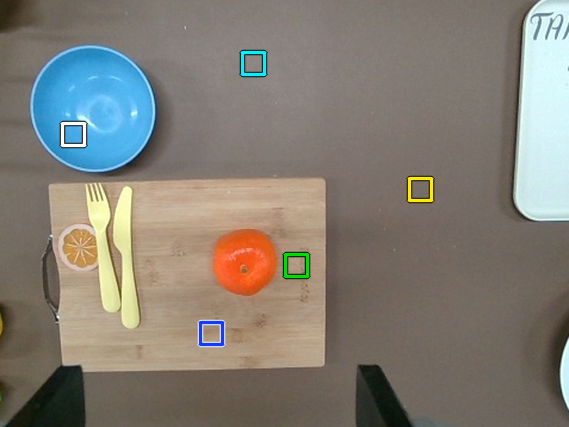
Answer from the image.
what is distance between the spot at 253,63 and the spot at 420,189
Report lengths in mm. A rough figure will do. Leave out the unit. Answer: 253
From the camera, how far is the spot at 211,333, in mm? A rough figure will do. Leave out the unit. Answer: 570
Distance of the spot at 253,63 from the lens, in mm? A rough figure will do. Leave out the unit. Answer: 540
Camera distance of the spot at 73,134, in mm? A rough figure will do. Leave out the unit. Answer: 513
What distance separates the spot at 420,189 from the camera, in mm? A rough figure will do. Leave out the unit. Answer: 580
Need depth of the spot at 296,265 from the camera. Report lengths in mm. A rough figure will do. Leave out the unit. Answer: 566
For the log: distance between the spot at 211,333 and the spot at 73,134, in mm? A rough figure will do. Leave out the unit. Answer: 290
